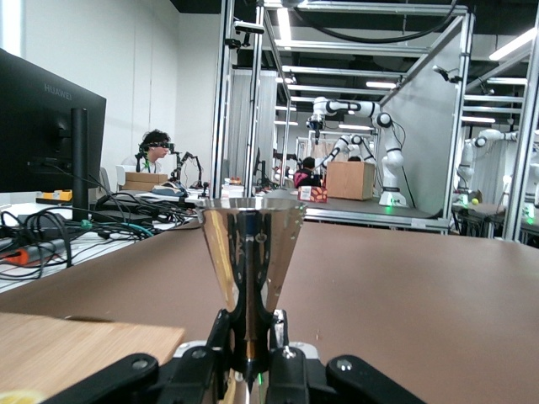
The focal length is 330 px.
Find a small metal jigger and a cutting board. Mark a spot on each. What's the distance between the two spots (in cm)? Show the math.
Small metal jigger: pixel (251, 233), depth ≈ 11.8 cm
Cutting board: pixel (47, 353), depth ≈ 29.2 cm
Offset in the image plane ≈ 23.2 cm
Depth offset = 29.2 - 11.8 = 17.4 cm
Total distance = sqrt(offset in the image plane^2 + depth offset^2) = sqrt(23.2^2 + 17.4^2) = 29.0 cm
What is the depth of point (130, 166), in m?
2.633
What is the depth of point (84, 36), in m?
3.132
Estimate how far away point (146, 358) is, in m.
0.113
